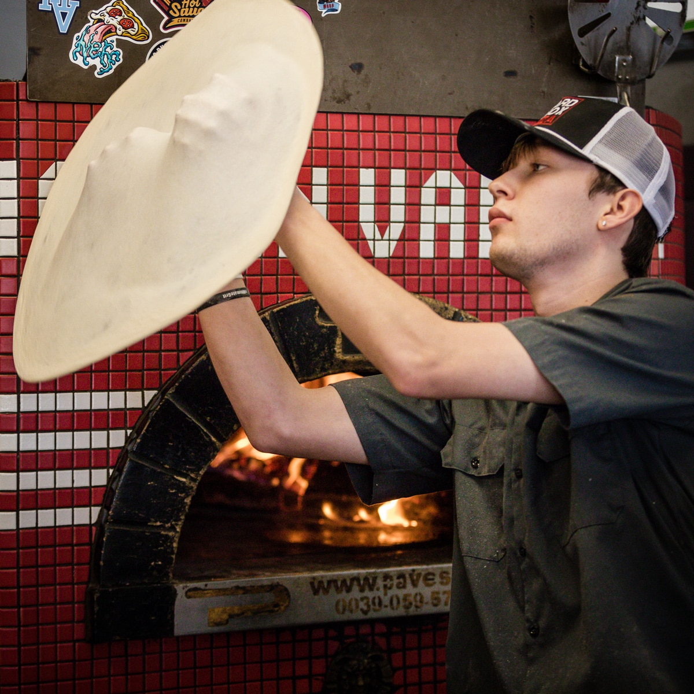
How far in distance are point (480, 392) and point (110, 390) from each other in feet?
4.86

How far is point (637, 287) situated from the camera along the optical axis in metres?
1.24

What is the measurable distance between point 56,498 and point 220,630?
692mm

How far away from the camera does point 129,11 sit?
2.14 meters

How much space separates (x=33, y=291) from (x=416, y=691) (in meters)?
2.04

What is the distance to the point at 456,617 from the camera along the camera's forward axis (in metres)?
1.48

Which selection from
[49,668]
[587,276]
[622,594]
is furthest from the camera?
[49,668]

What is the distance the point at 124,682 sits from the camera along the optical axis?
86.9 inches

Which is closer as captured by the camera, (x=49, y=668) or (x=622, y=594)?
(x=622, y=594)

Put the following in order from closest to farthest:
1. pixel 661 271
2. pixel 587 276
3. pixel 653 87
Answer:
pixel 587 276 → pixel 661 271 → pixel 653 87

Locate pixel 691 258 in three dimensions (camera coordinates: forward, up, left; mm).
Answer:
(3285, 445, -1728)

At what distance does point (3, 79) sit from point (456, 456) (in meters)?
1.83

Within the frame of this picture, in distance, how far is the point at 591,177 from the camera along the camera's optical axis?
4.71 ft

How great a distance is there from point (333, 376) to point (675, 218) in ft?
4.80

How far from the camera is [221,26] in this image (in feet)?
3.89

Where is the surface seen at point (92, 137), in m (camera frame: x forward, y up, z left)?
(1.38, 0.44, 0.53)

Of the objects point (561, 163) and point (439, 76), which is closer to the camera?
point (561, 163)

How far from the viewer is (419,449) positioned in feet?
5.30

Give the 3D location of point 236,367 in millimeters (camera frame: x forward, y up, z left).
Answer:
(1359, -43, 230)

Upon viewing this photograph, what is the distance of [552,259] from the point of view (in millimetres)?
1415

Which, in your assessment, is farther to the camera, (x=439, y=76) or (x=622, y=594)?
(x=439, y=76)

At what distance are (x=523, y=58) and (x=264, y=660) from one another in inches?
93.1

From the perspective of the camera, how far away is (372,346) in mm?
1069
